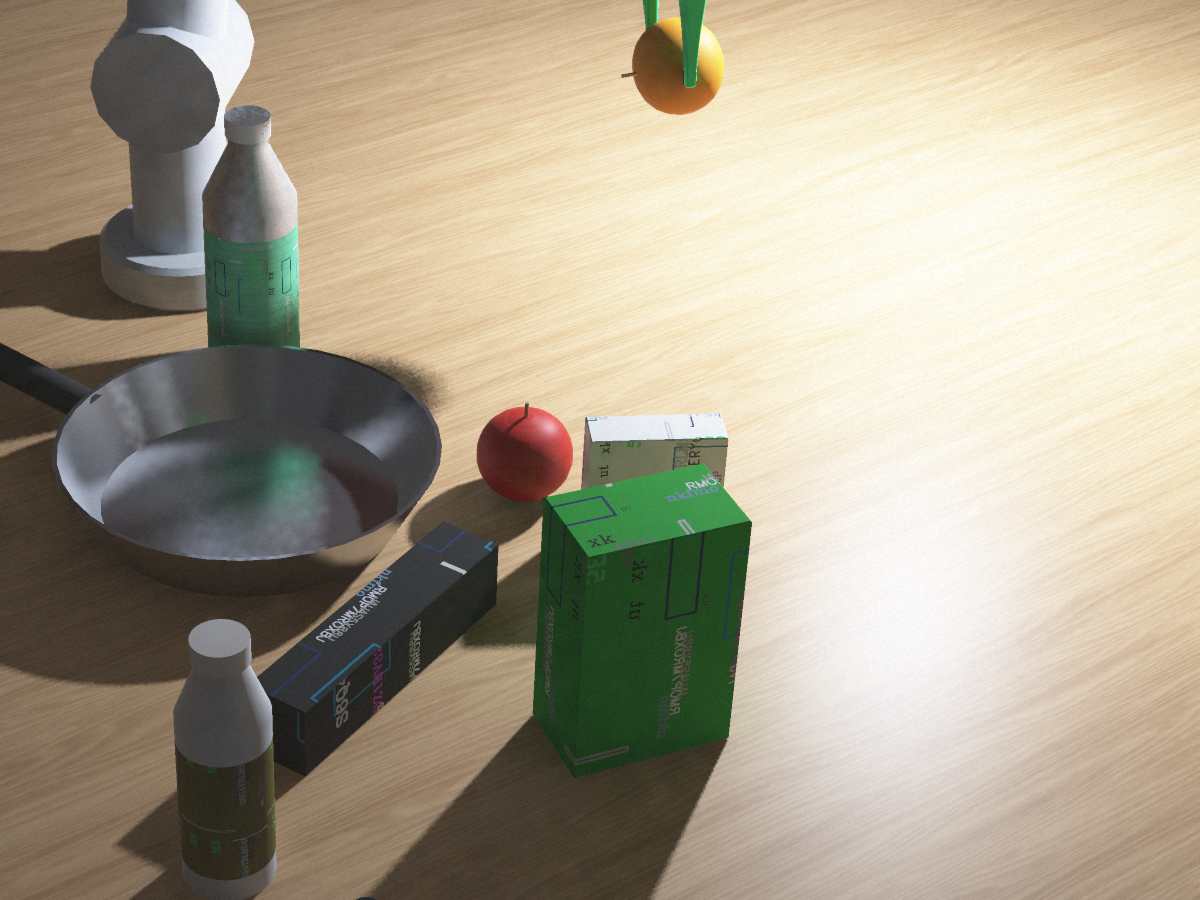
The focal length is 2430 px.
> How far is the box located at column 377, row 644 from me, looking through this camera?
roughly 135 cm
> What distance is the pan located at column 239, row 463 from the camera at?
roughly 157 cm
> Taking 70 cm as the threshold, is the bottle located at column 224, row 767 beyond it from the camera? Answer yes or no.
yes
> How far would I have to move to get from the bottle located at column 224, row 767 to the point at column 108, row 118 in a straight line?
roughly 61 cm
> At what distance from the camera does the point at column 442, row 619 appear?
roughly 141 cm
